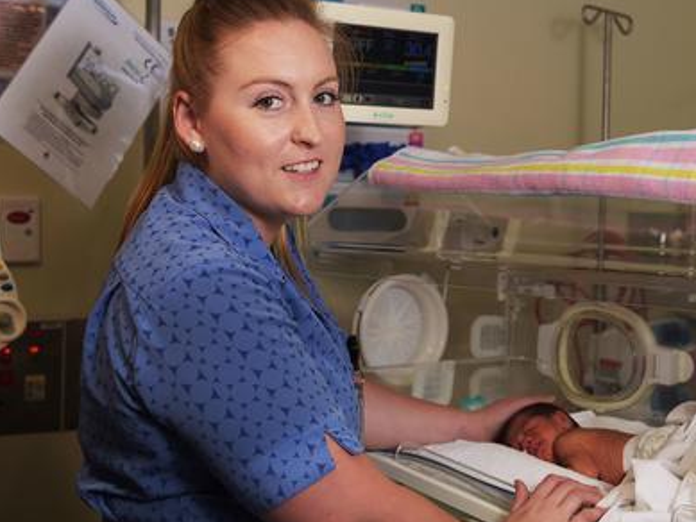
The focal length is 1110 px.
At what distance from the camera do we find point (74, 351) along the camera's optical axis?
93.6 inches

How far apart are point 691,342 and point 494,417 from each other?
1.27 ft

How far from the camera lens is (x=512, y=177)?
74.9 inches

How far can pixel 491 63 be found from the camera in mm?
2838

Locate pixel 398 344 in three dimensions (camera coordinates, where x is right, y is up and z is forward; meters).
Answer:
(0.10, -0.17, 2.26)

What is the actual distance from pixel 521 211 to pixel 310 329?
0.95 m

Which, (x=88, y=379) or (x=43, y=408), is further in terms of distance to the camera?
(x=43, y=408)

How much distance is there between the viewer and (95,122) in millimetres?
2272

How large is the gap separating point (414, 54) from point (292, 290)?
1104 millimetres

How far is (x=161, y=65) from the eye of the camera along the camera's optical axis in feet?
7.50

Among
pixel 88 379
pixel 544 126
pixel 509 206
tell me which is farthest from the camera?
pixel 544 126

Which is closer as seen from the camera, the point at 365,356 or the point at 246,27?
the point at 246,27

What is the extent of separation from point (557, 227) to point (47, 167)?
1.00 metres

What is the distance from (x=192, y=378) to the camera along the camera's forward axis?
3.63 feet

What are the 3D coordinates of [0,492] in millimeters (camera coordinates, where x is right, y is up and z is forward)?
(-708, -474, 2341)

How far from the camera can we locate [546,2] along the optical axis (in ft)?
9.58

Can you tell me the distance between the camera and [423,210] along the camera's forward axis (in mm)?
2330

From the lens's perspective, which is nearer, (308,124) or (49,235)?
(308,124)

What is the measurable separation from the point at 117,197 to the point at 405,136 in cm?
69

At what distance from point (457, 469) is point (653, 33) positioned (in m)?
1.90

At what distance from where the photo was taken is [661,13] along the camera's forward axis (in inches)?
122

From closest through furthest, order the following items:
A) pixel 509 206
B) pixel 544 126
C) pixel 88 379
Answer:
1. pixel 88 379
2. pixel 509 206
3. pixel 544 126

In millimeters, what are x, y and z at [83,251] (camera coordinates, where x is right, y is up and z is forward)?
(-553, 21, 2379)
